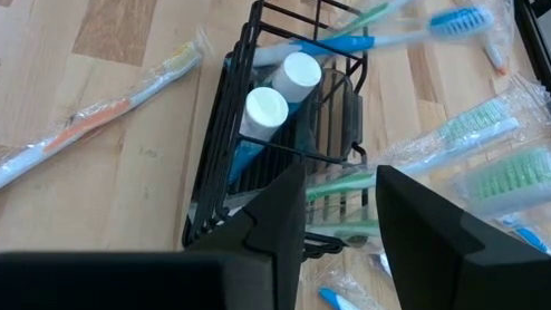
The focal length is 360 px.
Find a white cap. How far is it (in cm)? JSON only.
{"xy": [298, 75], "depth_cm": 19.7}
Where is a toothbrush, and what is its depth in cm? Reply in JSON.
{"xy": [99, 114], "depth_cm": 24.1}
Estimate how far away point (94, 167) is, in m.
0.228
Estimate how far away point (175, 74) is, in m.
0.271
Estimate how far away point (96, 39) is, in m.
0.266
